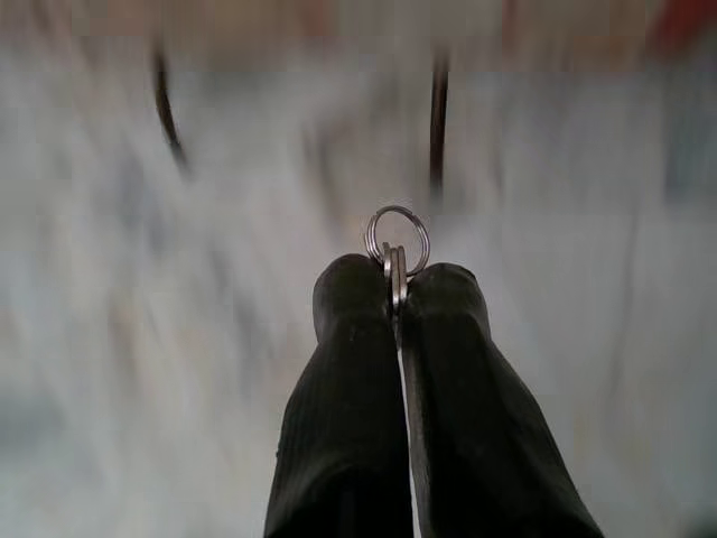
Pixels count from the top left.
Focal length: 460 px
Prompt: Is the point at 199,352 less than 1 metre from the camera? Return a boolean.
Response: true

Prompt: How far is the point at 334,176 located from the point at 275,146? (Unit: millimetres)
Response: 127 millimetres

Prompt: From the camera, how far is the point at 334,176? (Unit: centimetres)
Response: 77.1 centimetres

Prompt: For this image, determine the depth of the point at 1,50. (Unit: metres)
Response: 0.978 metres

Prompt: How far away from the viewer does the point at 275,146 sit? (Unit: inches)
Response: 31.6 inches

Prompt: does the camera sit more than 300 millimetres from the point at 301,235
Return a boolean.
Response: true

